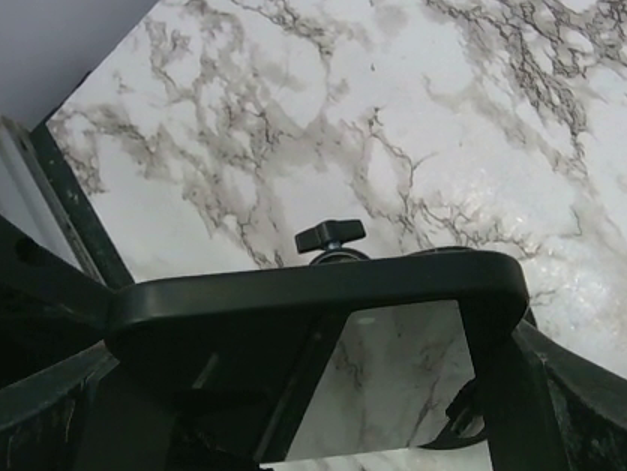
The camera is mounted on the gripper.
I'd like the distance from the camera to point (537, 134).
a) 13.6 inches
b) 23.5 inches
a
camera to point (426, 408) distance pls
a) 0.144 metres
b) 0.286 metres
a
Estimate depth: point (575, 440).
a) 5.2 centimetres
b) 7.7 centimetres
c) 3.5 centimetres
b
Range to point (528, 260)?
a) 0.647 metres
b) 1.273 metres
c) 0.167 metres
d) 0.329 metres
d
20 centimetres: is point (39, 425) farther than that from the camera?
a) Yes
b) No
b
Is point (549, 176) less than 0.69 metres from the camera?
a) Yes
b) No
a
